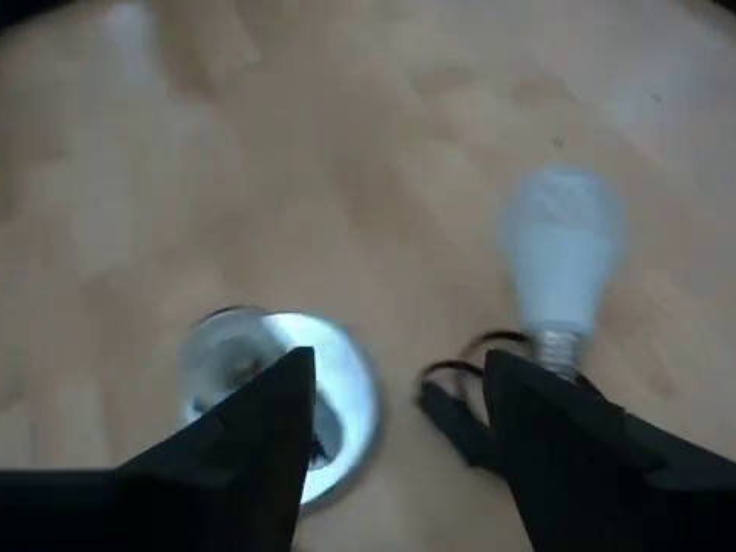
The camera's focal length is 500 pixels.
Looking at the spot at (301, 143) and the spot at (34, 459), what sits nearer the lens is the spot at (34, 459).
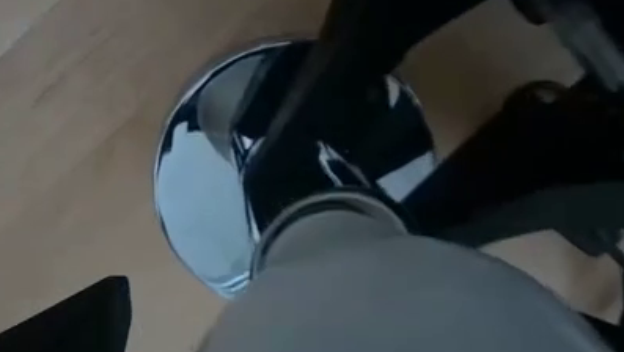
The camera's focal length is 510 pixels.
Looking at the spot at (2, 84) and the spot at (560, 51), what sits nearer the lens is the spot at (2, 84).
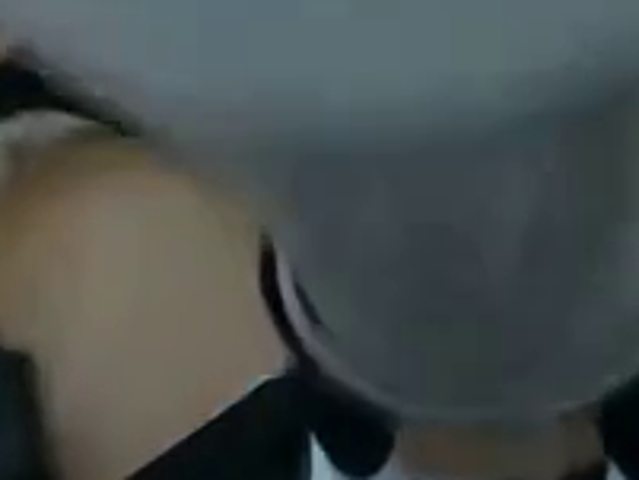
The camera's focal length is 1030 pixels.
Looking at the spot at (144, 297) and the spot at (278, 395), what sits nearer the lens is the spot at (278, 395).
